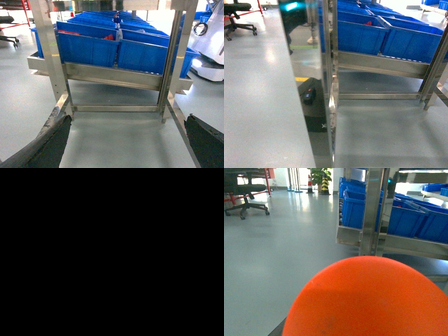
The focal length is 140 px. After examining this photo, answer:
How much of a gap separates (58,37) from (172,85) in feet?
1.991

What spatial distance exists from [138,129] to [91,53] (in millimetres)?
527

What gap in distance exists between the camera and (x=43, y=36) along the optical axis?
0.683 m

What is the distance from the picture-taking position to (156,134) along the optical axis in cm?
80.5

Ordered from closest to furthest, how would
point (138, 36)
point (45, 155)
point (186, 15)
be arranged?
point (45, 155) < point (186, 15) < point (138, 36)

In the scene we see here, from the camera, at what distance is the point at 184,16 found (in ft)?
1.882

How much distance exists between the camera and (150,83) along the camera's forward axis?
0.882 meters

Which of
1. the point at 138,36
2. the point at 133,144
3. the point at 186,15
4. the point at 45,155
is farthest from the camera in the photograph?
the point at 138,36

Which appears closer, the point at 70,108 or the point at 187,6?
the point at 187,6

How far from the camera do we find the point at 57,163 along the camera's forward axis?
0.083 m

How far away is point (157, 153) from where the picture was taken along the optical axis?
2.312ft

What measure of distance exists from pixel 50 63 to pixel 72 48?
15.4 centimetres

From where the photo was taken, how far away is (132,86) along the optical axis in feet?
2.919

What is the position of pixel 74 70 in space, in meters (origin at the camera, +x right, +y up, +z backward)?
(-0.222, 0.077, -0.842)

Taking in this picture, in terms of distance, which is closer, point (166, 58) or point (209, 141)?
point (209, 141)

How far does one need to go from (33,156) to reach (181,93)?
95.9 centimetres

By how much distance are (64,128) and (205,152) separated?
8.6 cm

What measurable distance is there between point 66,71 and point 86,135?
15.24 inches

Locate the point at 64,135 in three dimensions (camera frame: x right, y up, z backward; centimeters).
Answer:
(-3.1, -3.4, -9.2)

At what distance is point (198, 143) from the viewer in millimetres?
84

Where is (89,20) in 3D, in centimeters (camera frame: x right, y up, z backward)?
(-22.7, 64.5, -146.8)

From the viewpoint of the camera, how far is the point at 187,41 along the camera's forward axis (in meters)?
0.638
